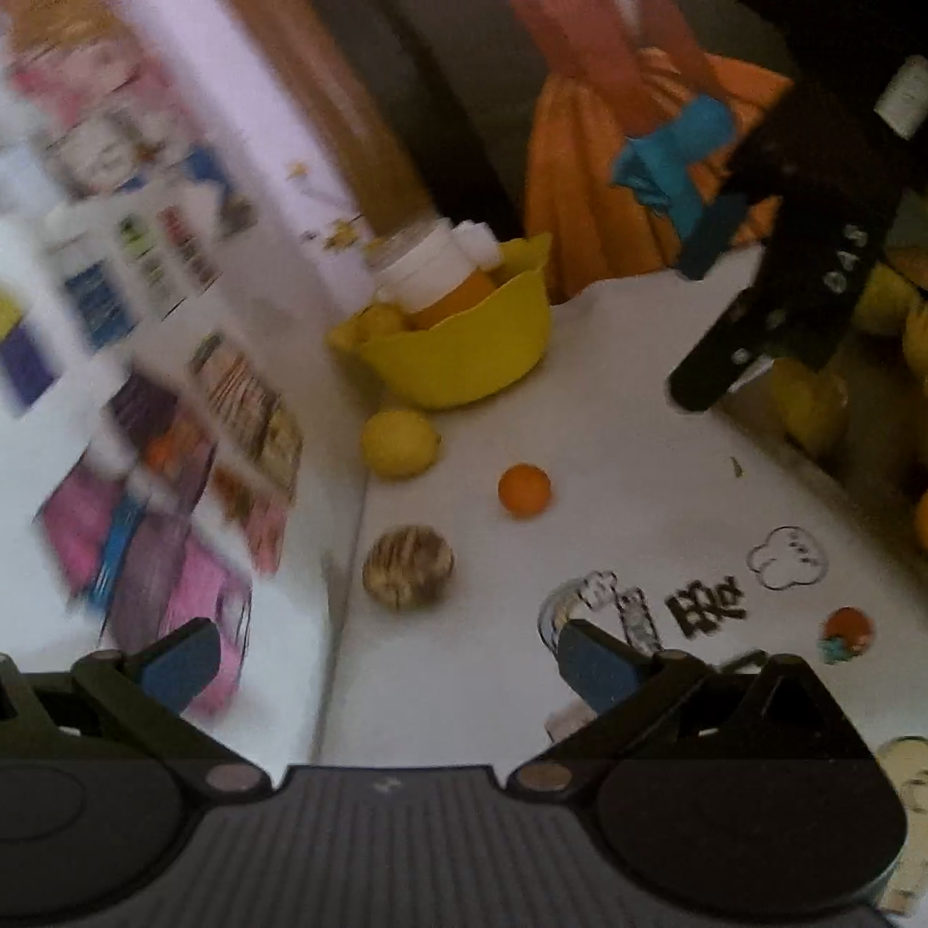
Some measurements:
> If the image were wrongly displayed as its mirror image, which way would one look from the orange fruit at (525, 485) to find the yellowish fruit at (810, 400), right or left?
left
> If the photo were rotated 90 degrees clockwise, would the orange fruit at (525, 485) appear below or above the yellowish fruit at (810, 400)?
above
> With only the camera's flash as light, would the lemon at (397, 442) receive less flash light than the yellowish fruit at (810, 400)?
yes
